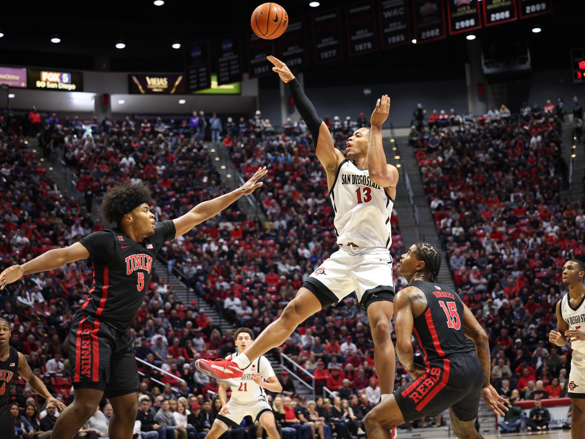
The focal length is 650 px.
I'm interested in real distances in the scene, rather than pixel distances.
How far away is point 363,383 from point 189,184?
11.9 metres

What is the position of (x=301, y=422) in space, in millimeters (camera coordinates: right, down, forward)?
(178, 4191, 13514)

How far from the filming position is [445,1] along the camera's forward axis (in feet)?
67.6

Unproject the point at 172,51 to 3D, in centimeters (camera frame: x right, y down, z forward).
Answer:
(-657, -921, 3591)

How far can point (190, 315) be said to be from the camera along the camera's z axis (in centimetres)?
1745

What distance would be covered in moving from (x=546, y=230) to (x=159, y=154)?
14.8m

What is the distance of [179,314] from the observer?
17.2 meters

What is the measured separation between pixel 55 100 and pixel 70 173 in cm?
1118

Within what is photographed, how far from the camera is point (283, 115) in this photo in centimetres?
3432

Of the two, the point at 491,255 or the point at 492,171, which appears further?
the point at 492,171

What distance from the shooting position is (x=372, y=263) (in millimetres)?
5670

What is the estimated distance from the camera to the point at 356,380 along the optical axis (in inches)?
625

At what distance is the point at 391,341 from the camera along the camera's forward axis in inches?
205

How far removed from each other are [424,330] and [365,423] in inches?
32.4

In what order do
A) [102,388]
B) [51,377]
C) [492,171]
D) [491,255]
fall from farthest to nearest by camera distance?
[492,171]
[491,255]
[51,377]
[102,388]

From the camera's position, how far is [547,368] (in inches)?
627

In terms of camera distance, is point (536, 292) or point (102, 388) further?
point (536, 292)

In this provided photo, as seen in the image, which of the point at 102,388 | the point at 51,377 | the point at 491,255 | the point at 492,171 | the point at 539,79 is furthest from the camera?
the point at 539,79

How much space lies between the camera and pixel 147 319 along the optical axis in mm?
16462

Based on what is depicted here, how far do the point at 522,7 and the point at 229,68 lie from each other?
35.7 feet

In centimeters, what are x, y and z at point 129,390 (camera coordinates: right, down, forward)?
(-130, 136, 523)

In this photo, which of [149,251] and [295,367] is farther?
[295,367]

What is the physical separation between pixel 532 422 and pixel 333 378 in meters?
4.67
